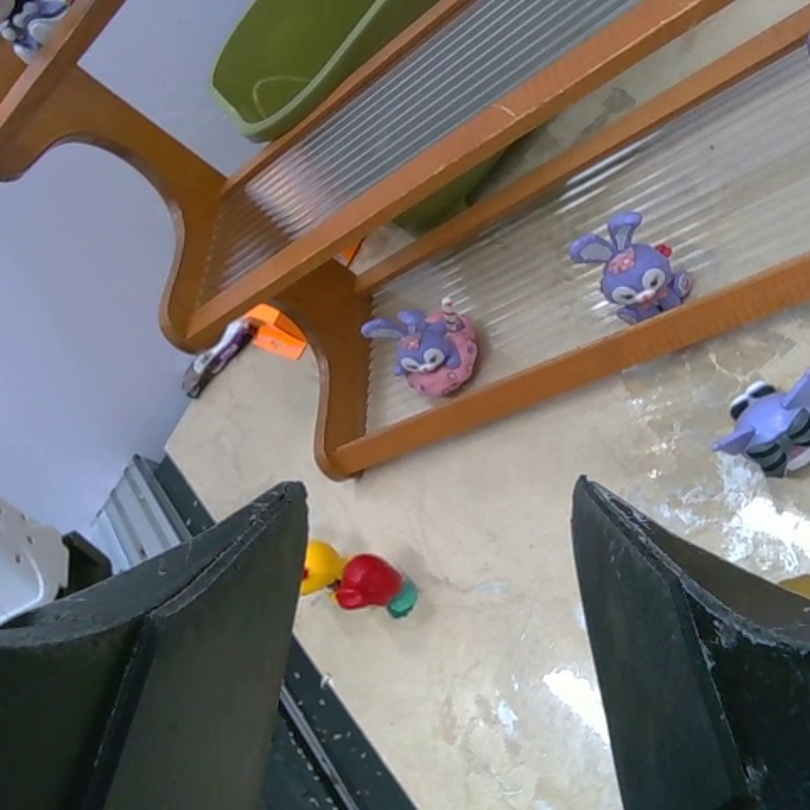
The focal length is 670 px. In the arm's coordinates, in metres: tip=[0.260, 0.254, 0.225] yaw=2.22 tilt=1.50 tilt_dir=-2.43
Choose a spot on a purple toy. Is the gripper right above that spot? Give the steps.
Purple toy: pixel (640, 282)
Going straight down, the gripper lands at: (751, 670)
Offset right in the image ~ 0.008 m (measured in the arm's xy plane; from this camera angle, the point appears left of the landing spot)
Offset up in the image ~ 0.184 m
Image right, in the arm's axes = (cos(yaw), sin(yaw)) = (cos(2.22), sin(2.22)) = (-0.605, 0.797)
Image up, in the arm's axes = (-sin(yaw), cos(yaw)) = (-0.797, -0.605)
Move = offset right * image right + offset up * image up = 0.008 * (-0.605, 0.797) + 0.184 * (-0.797, -0.605) = (-0.151, -0.105) m
New position = tip + move = (0.260, 0.254) + (-0.151, -0.105) = (0.109, 0.149) m
Distance to move = sqrt((-0.151)**2 + (-0.105)**2) = 0.184 m
Lined up (within 0.02 m)? 0.184 >= 0.02, so no
